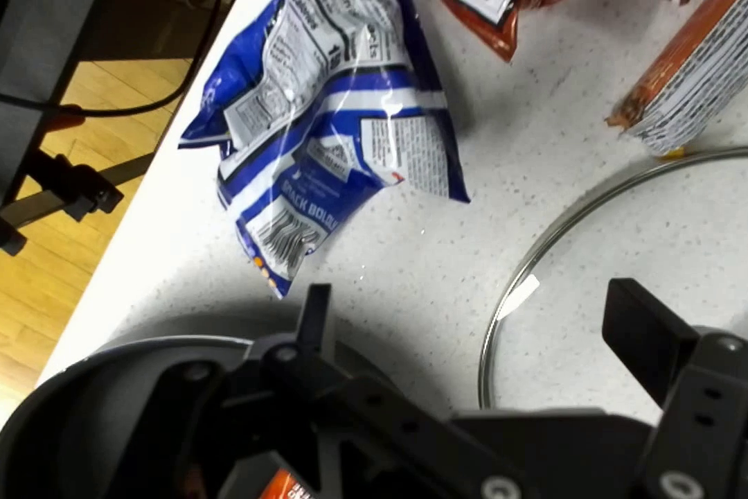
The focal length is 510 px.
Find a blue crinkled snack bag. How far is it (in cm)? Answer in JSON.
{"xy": [341, 132], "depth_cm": 24.1}
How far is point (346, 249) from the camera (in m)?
0.304
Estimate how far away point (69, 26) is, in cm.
30.7
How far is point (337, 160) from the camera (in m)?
0.248
